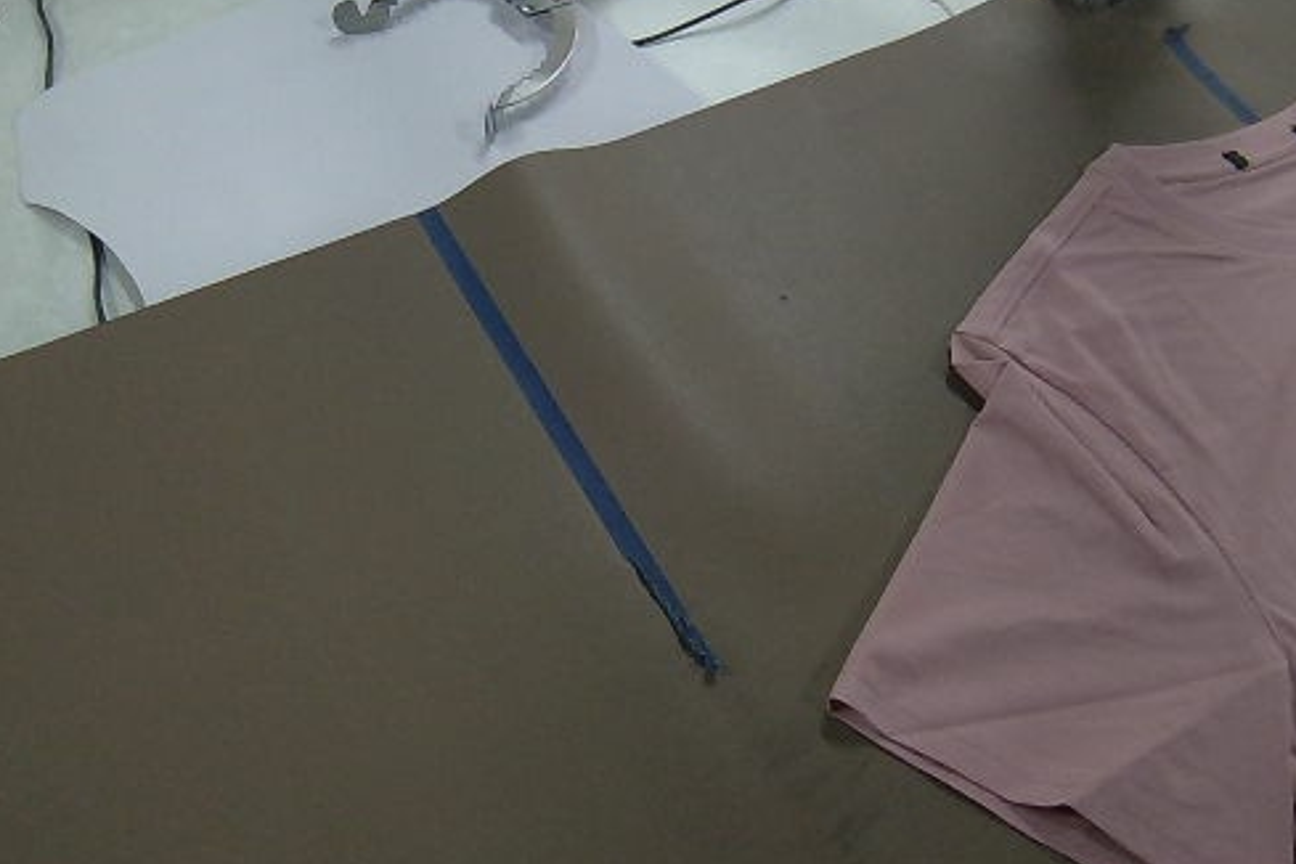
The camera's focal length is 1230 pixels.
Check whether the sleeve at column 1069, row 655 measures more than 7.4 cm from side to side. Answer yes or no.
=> yes
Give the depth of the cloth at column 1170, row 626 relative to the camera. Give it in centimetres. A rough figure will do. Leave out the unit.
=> 47
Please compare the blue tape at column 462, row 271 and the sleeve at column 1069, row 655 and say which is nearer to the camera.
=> sleeve
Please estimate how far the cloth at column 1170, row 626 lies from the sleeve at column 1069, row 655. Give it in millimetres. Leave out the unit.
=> 44
